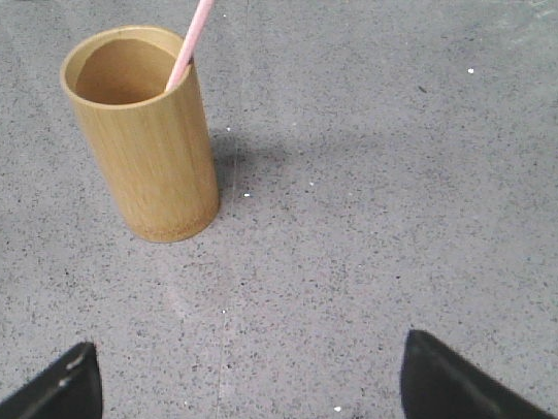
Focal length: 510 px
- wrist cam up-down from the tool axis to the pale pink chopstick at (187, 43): 0.071 m up.
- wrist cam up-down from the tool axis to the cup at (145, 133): 0.023 m up.
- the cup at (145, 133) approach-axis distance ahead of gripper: 0.198 m.
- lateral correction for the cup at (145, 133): Left.
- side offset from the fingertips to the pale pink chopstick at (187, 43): 0.038 m to the left.
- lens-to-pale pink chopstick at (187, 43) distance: 0.287 m.
